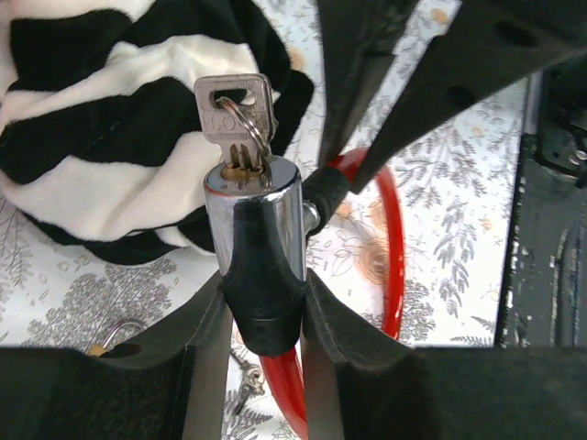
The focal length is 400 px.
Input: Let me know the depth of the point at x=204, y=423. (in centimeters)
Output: 7.5 cm
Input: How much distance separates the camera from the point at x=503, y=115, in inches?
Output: 16.2 in
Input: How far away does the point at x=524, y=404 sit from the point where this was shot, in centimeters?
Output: 3.2 cm
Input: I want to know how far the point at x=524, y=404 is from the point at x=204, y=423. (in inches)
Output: 2.4 in
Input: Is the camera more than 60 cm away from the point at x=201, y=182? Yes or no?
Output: no
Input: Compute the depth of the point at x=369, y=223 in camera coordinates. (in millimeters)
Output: 342 mm
